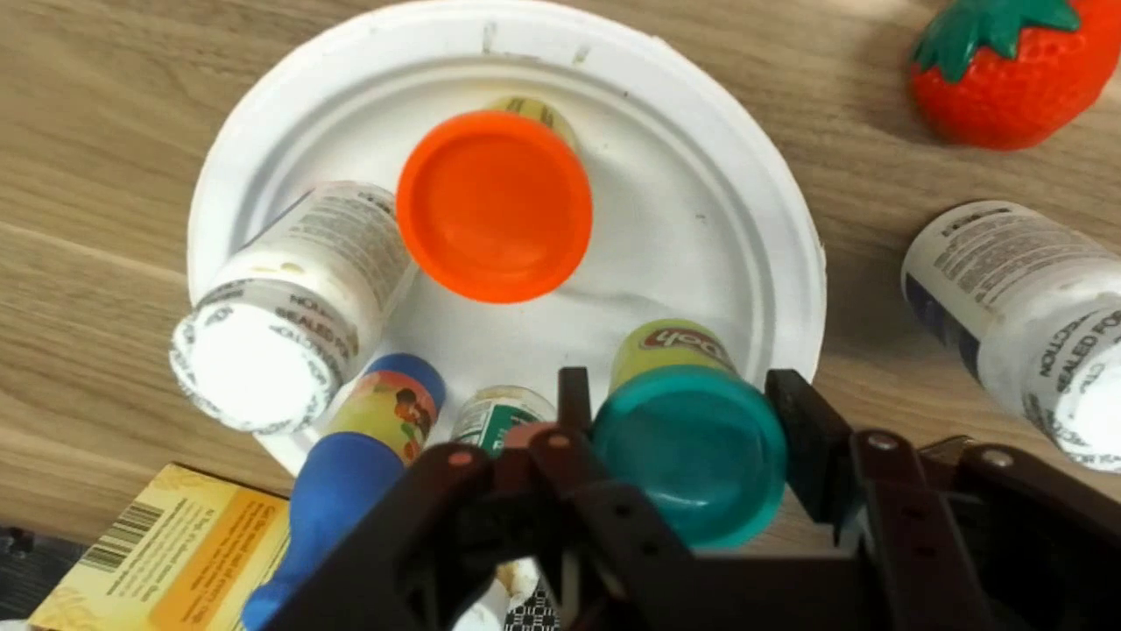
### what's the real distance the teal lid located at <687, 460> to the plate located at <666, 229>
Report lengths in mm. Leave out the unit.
87

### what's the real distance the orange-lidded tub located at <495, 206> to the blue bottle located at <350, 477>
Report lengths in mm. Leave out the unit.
94

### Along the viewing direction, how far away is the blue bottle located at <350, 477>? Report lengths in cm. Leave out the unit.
19

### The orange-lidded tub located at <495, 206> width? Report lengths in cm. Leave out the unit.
5

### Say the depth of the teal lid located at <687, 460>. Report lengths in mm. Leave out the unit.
160

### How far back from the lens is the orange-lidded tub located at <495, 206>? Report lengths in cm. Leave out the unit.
17

